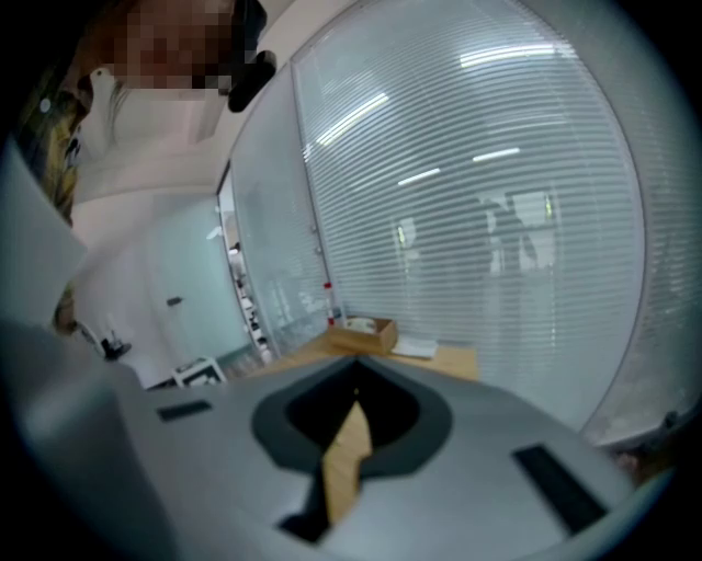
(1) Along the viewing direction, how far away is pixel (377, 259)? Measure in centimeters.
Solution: 55.4 cm.
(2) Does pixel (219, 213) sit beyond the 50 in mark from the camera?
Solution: Yep.
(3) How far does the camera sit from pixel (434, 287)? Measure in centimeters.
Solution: 45.5 cm.
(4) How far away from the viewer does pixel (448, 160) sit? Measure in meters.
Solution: 0.343 m.
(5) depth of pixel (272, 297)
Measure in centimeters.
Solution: 114.4 cm.
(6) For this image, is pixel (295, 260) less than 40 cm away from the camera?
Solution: Nope.
